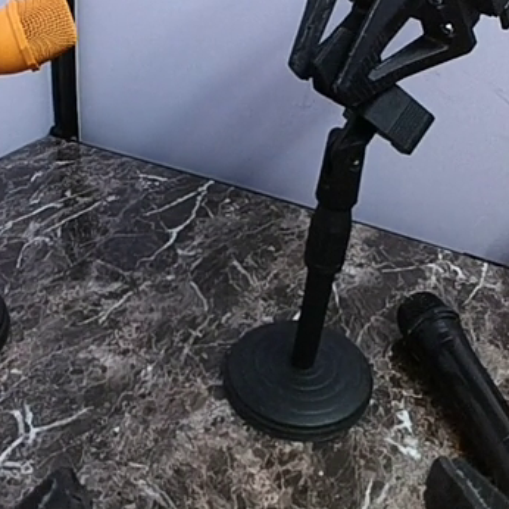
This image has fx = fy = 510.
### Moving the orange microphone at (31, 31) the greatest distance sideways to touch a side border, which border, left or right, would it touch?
Right.

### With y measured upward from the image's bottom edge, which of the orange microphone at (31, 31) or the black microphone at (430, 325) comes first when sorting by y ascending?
The black microphone.

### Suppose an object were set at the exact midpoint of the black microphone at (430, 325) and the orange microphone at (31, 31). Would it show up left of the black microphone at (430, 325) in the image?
Yes.

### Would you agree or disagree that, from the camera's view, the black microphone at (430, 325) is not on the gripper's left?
Agree.

